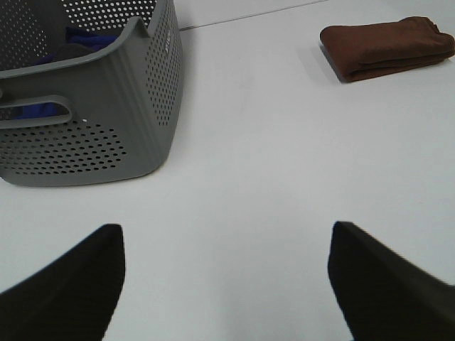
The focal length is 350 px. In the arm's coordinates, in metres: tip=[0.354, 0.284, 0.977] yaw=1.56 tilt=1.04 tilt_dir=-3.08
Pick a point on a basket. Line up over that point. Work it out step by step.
Basket: pixel (113, 135)
Spot straight below the gripper: below the image
Error right in the image ~ -0.140 m
Error up in the image ~ 0.208 m
Image right, in the arm's axes = (cos(yaw), sin(yaw)) = (cos(1.56), sin(1.56)) = (0.011, 1.000)
Image up, in the arm's axes = (-sin(yaw), cos(yaw)) = (-1.000, 0.011)
Move = error right * image right + error up * image up = -0.140 * (0.011, 1.000) + 0.208 * (-1.000, 0.011) = (-0.210, -0.138) m
Target = tip + move = (0.354, 0.284) + (-0.210, -0.138) = (0.144, 0.146) m
Distance to move = sqrt((-0.210)**2 + (-0.138)**2) = 0.251 m
Lined up before moving (within 0.02 m)? 0.251 >= 0.02, so no
